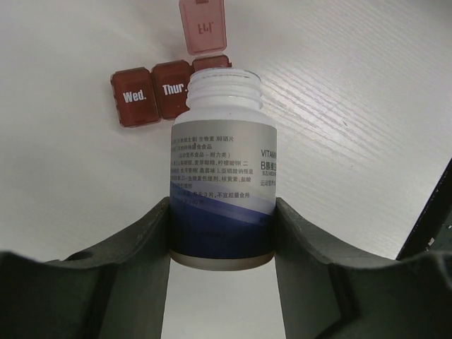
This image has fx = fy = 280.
**larger object among the dark red pill box at (134, 95) and the bottle at (223, 140)?**
bottle

**For the bottle at (223, 140), is its width over 2 cm?**
Yes

**width of the dark red pill box at (134, 95) (centimeters)? No need to be exact.**
3

